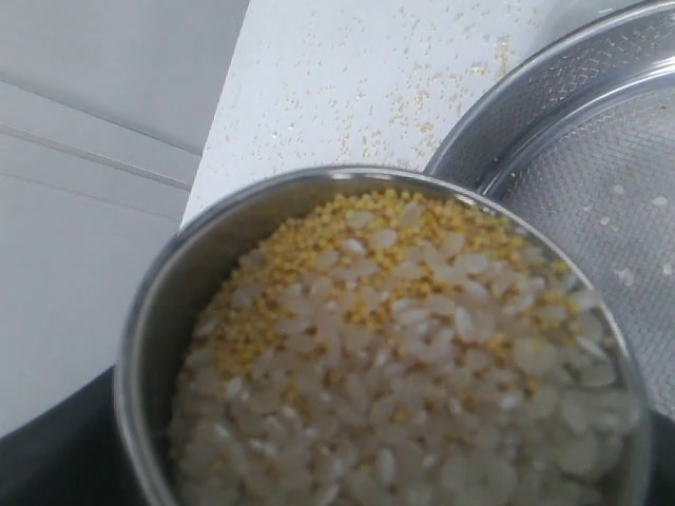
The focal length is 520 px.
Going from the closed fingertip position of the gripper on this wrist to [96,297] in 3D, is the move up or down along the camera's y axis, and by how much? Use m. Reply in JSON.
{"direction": "down", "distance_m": 0.081}

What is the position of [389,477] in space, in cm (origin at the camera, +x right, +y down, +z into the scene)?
(0.7, 3.0, 6.4)

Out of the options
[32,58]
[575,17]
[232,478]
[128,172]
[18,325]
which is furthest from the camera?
[128,172]

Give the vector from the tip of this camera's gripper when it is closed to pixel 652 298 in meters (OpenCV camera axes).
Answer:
(0.118, -0.006, 0.078)

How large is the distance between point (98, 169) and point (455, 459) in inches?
34.35

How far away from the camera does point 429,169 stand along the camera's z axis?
0.23 metres

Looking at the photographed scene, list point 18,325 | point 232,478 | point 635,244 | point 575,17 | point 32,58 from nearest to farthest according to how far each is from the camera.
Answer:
point 232,478, point 635,244, point 575,17, point 32,58, point 18,325

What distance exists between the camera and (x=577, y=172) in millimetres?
226

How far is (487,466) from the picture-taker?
0.221ft

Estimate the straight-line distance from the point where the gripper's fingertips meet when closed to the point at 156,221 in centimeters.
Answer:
86.5

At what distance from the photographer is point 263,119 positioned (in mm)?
421

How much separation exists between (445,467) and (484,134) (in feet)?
0.60

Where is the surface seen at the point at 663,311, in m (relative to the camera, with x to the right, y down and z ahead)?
(0.122, 0.030, 0.195)

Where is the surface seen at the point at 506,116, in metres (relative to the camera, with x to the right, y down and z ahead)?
(0.073, -0.049, 0.224)

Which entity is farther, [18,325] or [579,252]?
[18,325]

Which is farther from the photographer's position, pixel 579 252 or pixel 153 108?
pixel 153 108

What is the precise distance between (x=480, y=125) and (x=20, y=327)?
31.75 inches

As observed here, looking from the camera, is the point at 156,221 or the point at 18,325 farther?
the point at 156,221

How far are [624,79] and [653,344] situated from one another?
0.10 meters

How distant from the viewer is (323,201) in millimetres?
105

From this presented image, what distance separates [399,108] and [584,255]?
0.483 ft

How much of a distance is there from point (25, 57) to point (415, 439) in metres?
0.83

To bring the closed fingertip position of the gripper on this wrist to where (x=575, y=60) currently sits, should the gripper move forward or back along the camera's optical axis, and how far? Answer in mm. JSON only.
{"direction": "forward", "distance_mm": 83}

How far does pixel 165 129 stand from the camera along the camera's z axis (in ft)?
2.95

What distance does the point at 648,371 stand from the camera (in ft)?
0.64

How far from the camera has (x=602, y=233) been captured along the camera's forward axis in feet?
0.70

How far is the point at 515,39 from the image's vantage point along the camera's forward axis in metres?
0.27
